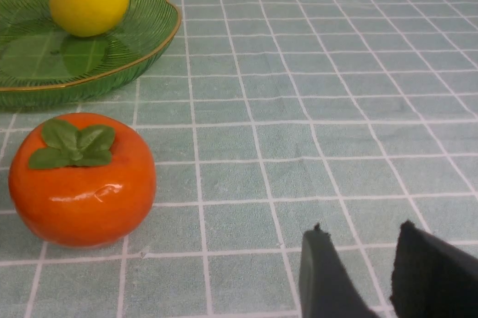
Question: If the wrist turned the camera away from the persimmon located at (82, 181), would it be turning right or left?
Answer: right

Question: After exchanging the two side halves of this picture, would the right half contain the lemon?
Answer: yes

Question: Is it true that the persimmon is closer to the camera than the lemon?
Answer: yes

Question: A person stands in front of the camera, facing it. Which of their hands, right or left, is nearer to the lemon?
Answer: right

